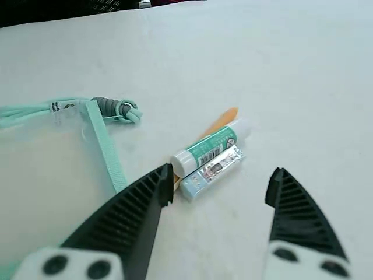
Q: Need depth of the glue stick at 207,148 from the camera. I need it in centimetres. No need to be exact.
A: 21 centimetres
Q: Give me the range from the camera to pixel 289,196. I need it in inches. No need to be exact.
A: 4 inches
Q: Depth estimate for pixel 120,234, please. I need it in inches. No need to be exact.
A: 3 inches
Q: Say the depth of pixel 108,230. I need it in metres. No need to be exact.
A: 0.09 metres
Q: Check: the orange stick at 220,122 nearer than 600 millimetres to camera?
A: yep
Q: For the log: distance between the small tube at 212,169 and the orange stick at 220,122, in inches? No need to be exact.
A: 3 inches
